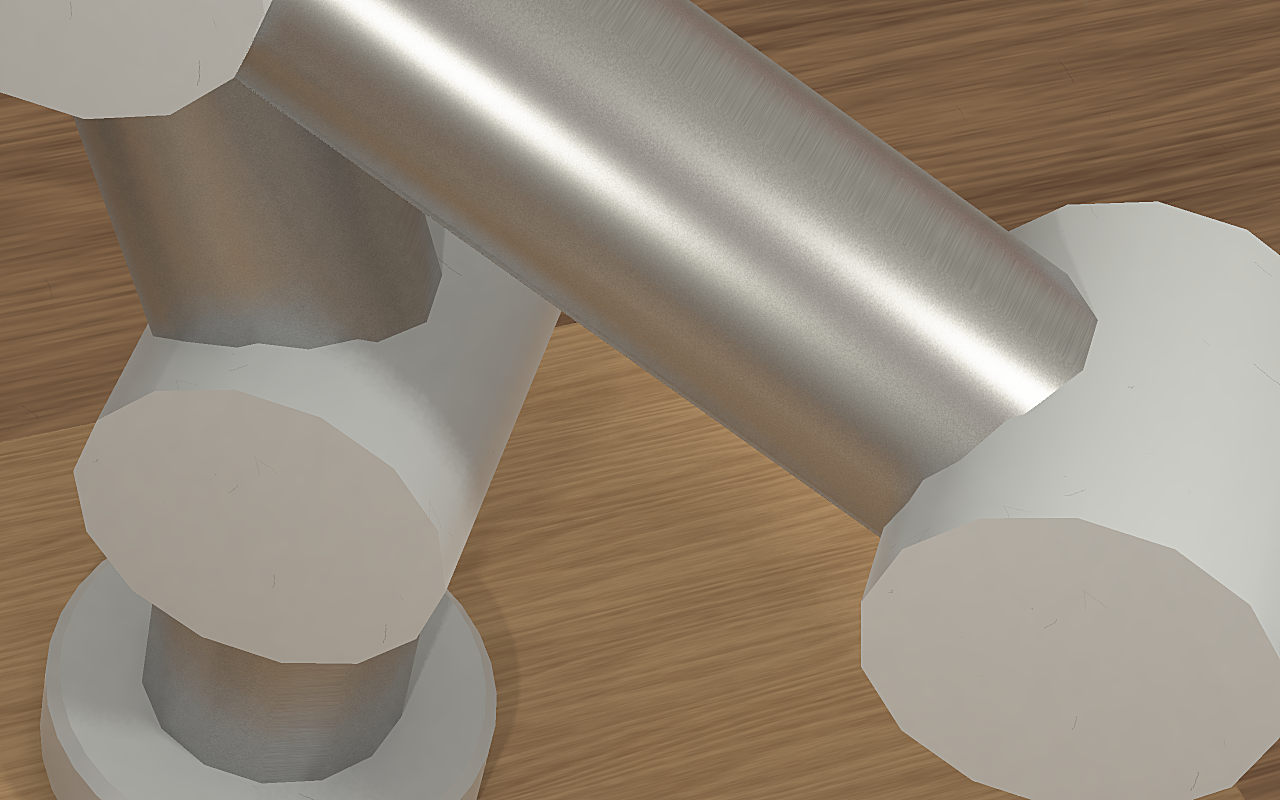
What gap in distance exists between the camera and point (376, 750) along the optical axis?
1130 millimetres

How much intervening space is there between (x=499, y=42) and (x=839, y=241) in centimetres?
9.6

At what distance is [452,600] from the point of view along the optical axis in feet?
3.857

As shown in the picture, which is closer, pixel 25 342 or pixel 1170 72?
pixel 25 342

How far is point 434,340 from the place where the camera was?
39.47 inches

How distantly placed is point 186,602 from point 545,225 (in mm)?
199

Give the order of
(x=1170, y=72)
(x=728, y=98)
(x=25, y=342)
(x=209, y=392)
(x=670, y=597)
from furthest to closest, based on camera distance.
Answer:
(x=1170, y=72) > (x=25, y=342) > (x=670, y=597) > (x=209, y=392) > (x=728, y=98)

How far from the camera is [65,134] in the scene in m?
2.407

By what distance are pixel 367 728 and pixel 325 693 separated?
3.3 cm

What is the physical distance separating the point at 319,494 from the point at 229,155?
0.103 m

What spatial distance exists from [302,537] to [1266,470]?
0.267 m

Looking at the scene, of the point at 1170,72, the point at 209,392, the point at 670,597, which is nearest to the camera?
the point at 209,392

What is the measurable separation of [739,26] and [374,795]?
153.9 cm

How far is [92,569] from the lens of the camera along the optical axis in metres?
1.202

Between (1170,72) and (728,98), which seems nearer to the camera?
(728,98)

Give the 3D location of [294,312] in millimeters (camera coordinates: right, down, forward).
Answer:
(-92, -23, 972)

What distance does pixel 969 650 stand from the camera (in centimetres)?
90.9

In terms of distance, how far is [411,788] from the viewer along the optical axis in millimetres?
1123

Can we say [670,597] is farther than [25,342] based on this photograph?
No

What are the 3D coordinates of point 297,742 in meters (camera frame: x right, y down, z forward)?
(-0.103, 0.103, 1.102)

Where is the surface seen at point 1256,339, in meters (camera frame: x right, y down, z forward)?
(0.156, -0.015, 0.924)

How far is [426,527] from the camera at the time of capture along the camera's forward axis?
98.4 cm

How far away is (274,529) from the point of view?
3.286 feet
